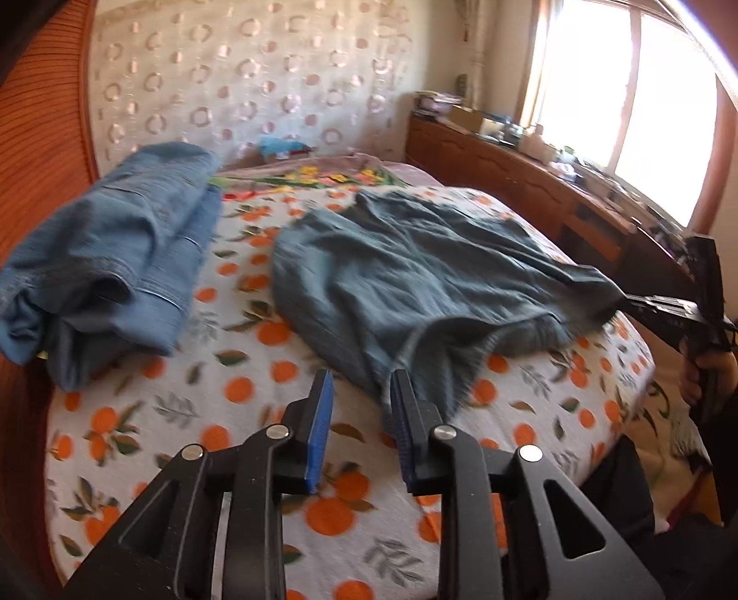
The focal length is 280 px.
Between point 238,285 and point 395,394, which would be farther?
point 238,285

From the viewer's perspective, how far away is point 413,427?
7.7cm

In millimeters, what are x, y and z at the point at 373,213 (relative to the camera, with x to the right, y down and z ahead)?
(13, -112, 318)

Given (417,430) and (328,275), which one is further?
(328,275)

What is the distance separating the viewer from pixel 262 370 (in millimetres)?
176

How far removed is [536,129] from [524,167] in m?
0.405

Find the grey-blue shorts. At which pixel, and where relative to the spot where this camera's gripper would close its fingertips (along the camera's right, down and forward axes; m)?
[415, 277], offset (0.047, -0.064, 0.115)

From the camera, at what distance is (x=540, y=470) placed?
0.176ft

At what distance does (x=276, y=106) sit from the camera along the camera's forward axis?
1.406 meters

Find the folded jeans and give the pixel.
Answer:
[111, 258]

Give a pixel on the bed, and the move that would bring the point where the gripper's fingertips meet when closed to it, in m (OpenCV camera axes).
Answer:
(231, 397), offset (-0.081, 0.019, 0.028)

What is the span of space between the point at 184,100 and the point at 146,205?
5.797 ft

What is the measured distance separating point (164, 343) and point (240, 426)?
0.247ft

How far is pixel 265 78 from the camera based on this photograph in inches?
48.73

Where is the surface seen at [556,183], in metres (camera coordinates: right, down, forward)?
(0.917, -0.599, 1.023)

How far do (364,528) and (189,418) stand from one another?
11.9 cm

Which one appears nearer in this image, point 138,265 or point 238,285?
point 138,265

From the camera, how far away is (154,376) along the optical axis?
157 millimetres

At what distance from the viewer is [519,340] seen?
208 mm

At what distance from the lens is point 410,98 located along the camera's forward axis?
1.658m
